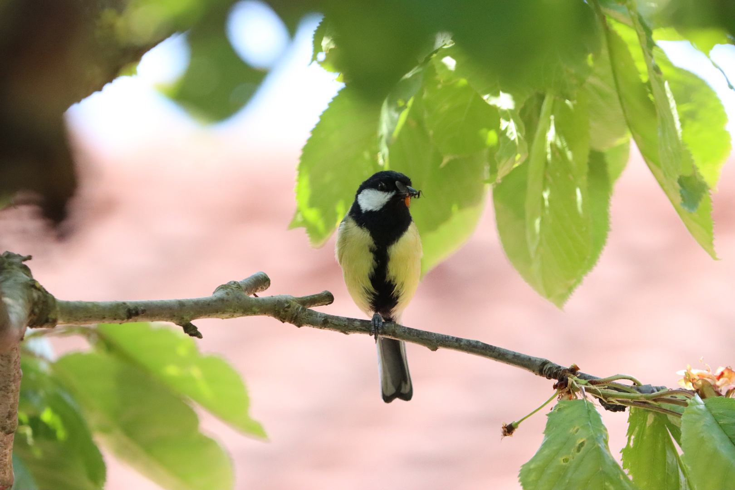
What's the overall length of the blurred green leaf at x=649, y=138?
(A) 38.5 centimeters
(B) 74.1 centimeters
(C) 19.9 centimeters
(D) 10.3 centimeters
D
